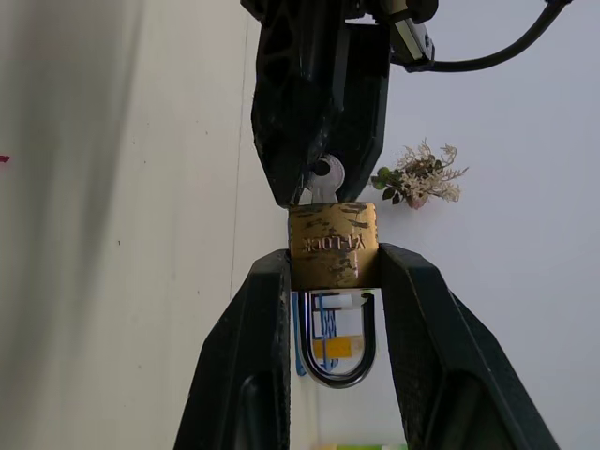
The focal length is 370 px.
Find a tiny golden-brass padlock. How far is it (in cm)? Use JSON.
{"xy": [334, 246], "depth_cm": 9.7}
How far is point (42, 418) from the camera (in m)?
0.149
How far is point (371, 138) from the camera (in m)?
0.127
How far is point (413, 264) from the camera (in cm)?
8.2
